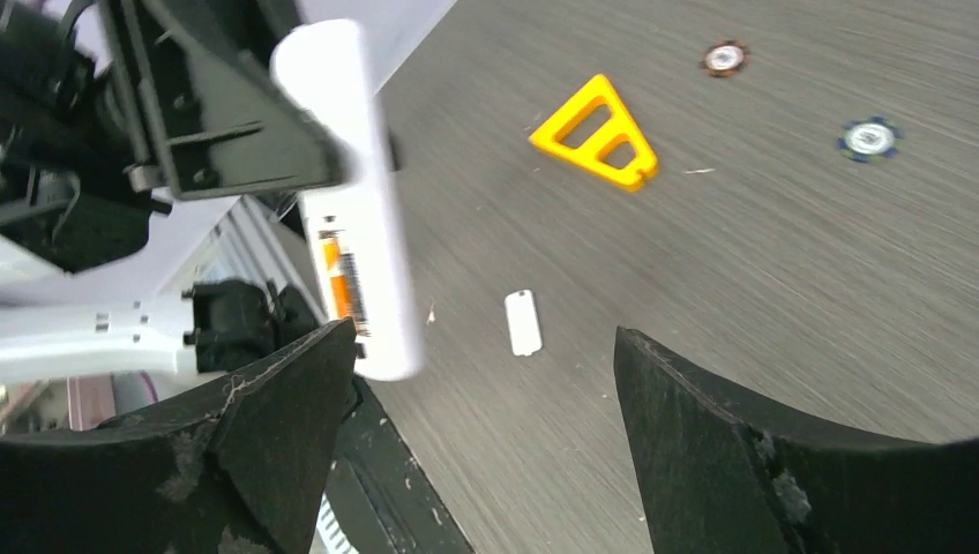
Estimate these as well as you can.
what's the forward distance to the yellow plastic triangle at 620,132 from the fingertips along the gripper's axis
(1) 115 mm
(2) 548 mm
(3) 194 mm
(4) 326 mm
(4) 326 mm
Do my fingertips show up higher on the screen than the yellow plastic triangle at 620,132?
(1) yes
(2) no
(2) no
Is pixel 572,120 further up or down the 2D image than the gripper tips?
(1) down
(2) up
(2) up
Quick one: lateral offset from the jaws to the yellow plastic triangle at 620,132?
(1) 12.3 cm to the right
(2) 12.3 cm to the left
(1) 12.3 cm to the right
